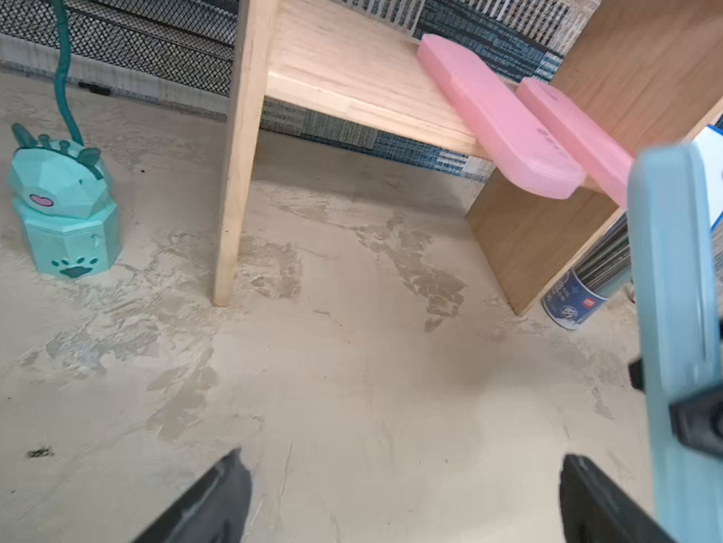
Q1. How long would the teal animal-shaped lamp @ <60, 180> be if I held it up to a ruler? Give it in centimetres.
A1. 10.0 centimeters

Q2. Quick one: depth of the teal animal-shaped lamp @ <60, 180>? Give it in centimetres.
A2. 26.1 centimeters

